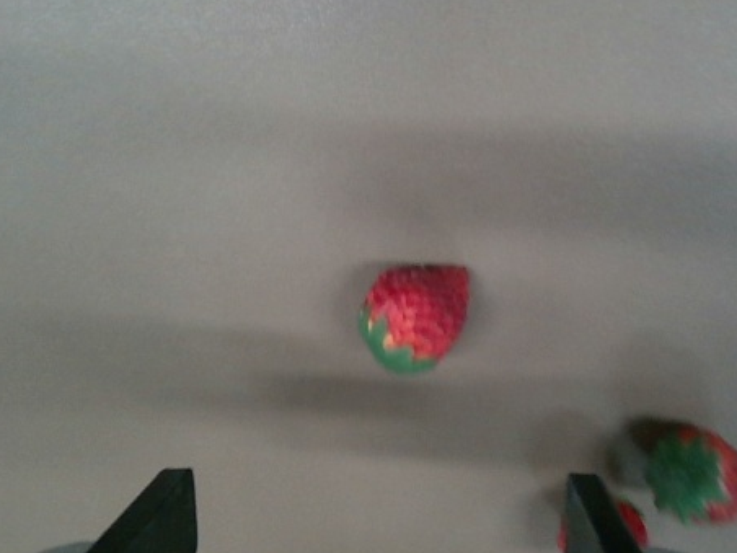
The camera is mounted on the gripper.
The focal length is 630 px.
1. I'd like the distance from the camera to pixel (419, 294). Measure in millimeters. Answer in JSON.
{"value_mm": 187}
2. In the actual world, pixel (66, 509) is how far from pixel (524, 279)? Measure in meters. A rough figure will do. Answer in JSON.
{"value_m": 0.19}
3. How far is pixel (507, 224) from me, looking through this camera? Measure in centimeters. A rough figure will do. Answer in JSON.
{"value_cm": 20}
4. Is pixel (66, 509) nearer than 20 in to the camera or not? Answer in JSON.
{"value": true}
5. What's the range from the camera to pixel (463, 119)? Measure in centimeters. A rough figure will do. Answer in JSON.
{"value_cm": 19}
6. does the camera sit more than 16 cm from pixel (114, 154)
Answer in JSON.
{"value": true}
